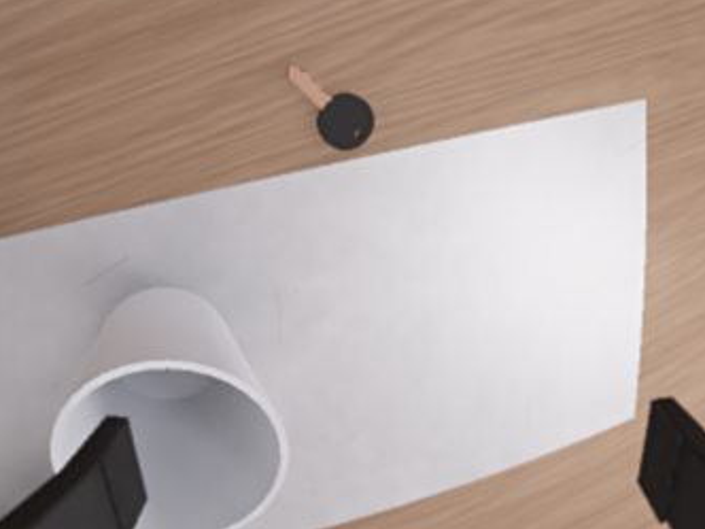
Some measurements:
So how far is the key at 336,113 from the surface at 43,374? Roughly 19.4 cm.
Please tell me the depth of the surface at 368,147 as seen from the camera. Roughly 30.8 cm.
Camera distance of the surface at 568,98? Roughly 32.5 cm.
Which sits in front relative to the camera, the surface at 421,311 or the key at 336,113? The key at 336,113.
Camera distance of the cup at 179,417? Roughly 31.7 cm.
Is it the surface at 393,398 or the surface at 43,374 that's closer to the camera? The surface at 43,374.
Can you tell if the surface at 504,39 is more than 20 cm away from the camera? Yes.
The surface at 24,413 — depth? Roughly 31.5 cm.
